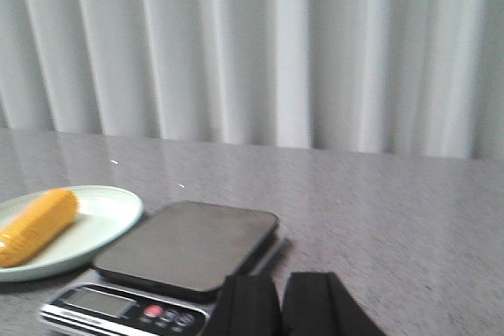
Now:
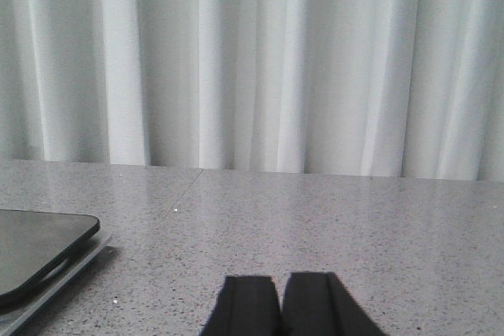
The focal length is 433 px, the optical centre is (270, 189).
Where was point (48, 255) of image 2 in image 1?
[242, 252]
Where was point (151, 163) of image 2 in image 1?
[311, 144]
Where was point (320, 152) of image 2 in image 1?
[492, 133]
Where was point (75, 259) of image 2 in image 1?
[261, 254]
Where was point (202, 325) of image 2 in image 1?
hidden
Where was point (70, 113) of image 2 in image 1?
[242, 98]
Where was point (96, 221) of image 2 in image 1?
[275, 219]
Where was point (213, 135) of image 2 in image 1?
[373, 117]
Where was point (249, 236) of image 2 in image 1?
[413, 235]
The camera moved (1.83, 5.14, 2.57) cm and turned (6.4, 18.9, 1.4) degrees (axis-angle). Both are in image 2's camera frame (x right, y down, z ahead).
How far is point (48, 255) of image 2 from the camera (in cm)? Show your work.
In image 1: (242, 252)
Lens distortion: small
Without the rotation = (242, 252) rotated by (-6.4, -18.9, -1.4) degrees = (89, 313)
Parallax in y = 313 - 255 = 58 px
Pixels from centre = 313 - 189 = 124 px
Depth = (focal length * move down - pixels from centre * move ahead) / parallax = (433 * 5.14 - 124 * 2.57) / 58 = (2225.62 - 318.68) / 58 = 1906.94 / 58 = 32.9 cm
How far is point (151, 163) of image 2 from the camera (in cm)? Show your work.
In image 1: (311, 144)
Lens distortion: small
Without the rotation = (311, 144) rotated by (-6.4, -18.9, -1.4) degrees = (166, 193)
Parallax in y = 193 - 163 = 30 px
Pixels from centre = 193 - 189 = 4 px
Depth = (focal length * move down - pixels from centre * move ahead) / parallax = (433 * 5.14 - 4 * 2.57) / 30 = (2225.62 - 10.28) / 30 = 2215.34 / 30 = 73.8 cm
